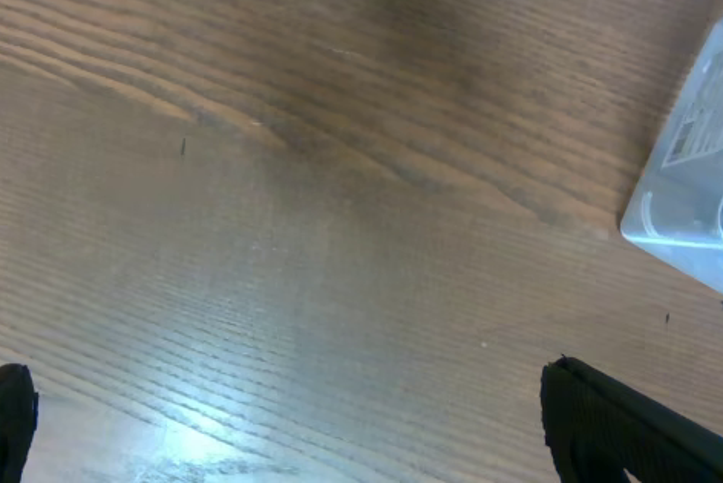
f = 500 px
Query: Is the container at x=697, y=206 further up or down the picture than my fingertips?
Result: up
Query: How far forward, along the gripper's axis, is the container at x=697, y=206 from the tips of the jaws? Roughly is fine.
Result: roughly 6in
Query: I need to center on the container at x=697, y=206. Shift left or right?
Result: right
